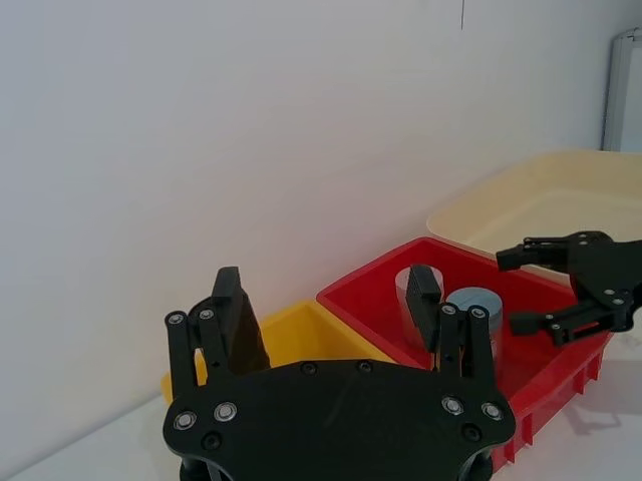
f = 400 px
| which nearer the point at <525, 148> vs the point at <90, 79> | point at <90, 79> |
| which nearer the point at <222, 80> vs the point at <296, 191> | point at <222, 80> |
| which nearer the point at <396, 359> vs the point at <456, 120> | point at <396, 359> |
